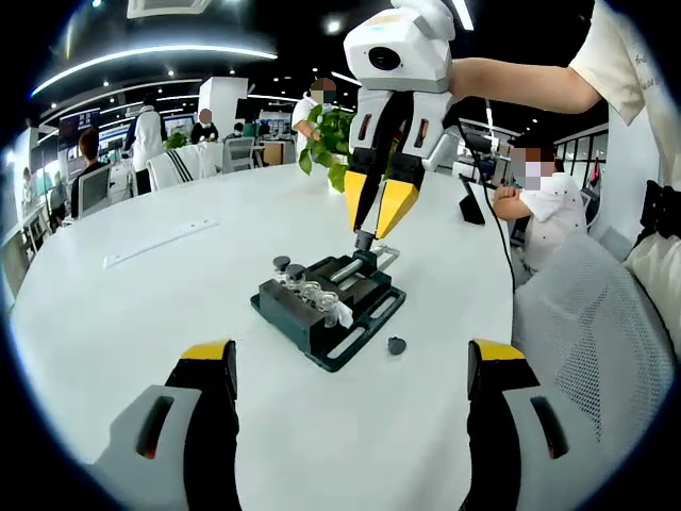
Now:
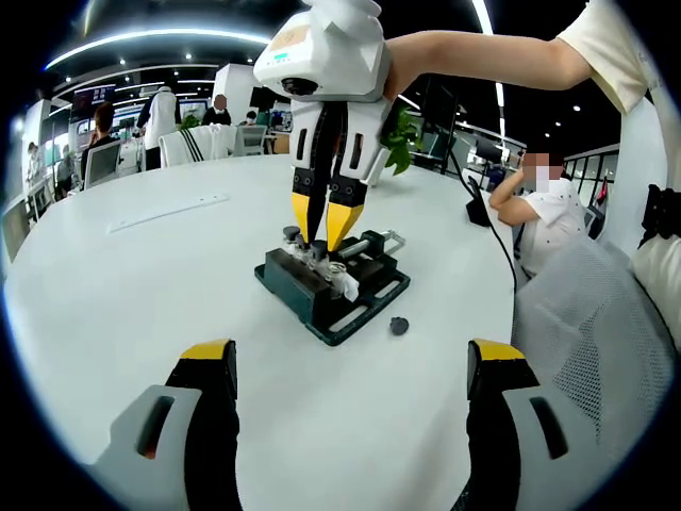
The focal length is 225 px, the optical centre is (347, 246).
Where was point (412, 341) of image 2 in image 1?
[409, 360]
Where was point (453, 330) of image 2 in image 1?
[450, 343]
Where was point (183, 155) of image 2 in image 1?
[172, 177]
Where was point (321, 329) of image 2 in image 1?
[320, 357]
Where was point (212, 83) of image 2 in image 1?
[196, 98]
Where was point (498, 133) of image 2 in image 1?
[486, 123]
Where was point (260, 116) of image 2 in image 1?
[247, 127]
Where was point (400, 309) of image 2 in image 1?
[397, 327]
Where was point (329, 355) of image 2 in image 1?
[328, 382]
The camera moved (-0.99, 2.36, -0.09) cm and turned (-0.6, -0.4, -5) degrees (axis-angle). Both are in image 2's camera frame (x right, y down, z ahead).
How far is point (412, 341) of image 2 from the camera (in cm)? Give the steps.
Match in image 1: (409, 360)
Lens distortion: too large to triangulate
Estimated depth ≈ 20.2 cm
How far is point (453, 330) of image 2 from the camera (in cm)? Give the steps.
Match in image 1: (450, 343)
Lens distortion: too large to triangulate
Estimated depth ≈ 22.0 cm
